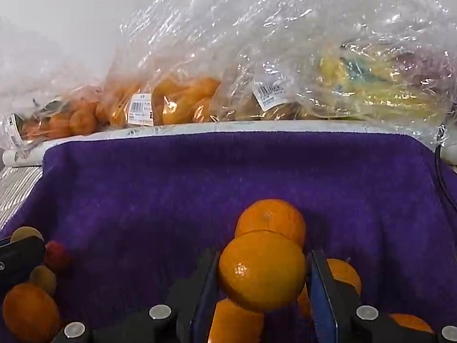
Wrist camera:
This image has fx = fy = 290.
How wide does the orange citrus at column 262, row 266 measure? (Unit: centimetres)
3.3 cm

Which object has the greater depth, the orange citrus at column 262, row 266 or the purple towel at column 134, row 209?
the purple towel

